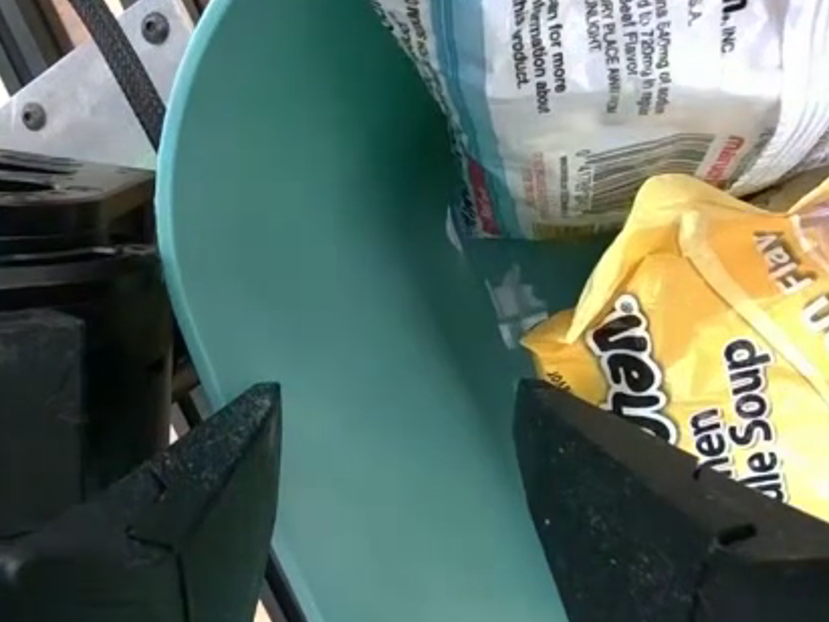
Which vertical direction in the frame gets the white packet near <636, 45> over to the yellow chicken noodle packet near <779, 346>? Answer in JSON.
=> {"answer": "down"}
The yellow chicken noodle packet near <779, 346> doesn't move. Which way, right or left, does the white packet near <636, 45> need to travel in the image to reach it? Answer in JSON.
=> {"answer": "right"}
